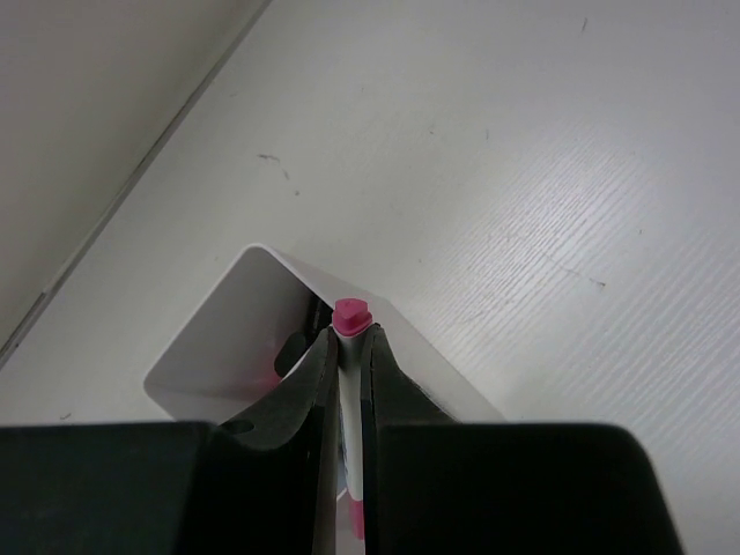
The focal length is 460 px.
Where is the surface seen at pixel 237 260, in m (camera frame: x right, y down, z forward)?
(-0.060, -0.009, 0.205)

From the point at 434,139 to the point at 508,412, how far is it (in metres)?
0.191

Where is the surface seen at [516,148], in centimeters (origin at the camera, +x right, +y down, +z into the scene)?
(9.4, -8.7, 29.9)

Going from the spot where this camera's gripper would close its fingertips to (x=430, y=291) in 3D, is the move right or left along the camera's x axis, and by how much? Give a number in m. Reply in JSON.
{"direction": "right", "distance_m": 0.044}

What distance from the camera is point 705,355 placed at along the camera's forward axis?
234 mm

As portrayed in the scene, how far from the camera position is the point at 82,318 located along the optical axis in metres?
0.454

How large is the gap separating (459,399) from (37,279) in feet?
1.583

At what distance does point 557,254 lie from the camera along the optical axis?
0.275 m

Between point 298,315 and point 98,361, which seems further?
point 98,361

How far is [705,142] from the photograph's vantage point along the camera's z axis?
25.3 cm

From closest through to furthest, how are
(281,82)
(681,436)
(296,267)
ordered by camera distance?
1. (296,267)
2. (681,436)
3. (281,82)

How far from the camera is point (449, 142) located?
0.320m

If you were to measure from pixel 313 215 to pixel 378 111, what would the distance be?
94mm

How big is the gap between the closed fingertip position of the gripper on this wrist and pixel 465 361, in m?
0.155

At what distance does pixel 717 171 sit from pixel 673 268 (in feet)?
0.192

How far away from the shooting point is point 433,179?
0.320 meters

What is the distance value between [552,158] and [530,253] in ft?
0.206

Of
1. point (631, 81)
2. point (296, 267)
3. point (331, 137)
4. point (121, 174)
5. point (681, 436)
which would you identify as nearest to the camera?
point (296, 267)

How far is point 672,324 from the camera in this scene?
0.243m

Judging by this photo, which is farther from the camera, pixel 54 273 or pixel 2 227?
pixel 54 273

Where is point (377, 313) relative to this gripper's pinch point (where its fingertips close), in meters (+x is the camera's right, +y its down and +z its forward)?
(0.008, 0.000, 0.123)

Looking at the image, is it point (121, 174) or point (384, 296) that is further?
point (121, 174)

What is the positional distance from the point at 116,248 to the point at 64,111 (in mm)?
130

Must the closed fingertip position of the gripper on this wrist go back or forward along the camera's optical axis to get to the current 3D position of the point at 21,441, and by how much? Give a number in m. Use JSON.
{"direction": "back", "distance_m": 0.116}

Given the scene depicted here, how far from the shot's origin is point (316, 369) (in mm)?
106

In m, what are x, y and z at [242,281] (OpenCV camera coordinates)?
(-0.061, 0.000, 0.216)

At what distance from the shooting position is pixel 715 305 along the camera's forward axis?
237mm
